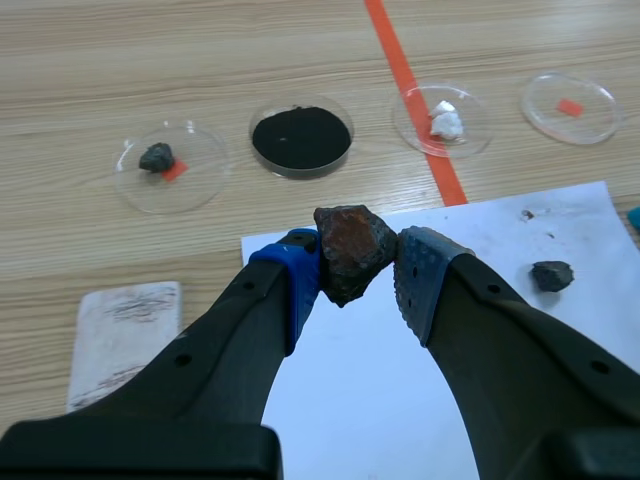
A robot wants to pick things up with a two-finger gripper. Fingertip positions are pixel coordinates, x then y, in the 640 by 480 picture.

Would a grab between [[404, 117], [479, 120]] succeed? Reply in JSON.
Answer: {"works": true}

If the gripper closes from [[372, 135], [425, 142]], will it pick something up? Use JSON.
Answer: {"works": false, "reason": "misses"}

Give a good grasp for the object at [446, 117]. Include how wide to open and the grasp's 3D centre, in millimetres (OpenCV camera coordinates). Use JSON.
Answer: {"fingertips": [[417, 121], [469, 128]], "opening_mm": 47, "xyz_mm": [108, -110, 351]}

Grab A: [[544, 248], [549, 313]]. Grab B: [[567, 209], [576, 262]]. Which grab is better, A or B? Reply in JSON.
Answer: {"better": "A", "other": "misses"}

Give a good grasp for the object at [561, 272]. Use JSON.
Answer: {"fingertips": [[523, 253], [571, 303]]}

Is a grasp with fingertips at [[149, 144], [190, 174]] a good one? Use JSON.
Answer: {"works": true}

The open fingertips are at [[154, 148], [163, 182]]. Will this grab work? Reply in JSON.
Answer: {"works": true}

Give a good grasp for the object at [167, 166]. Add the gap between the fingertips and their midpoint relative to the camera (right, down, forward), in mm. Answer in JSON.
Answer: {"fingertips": [[117, 189], [198, 143]], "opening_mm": 74, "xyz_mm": [-132, -66, 315]}

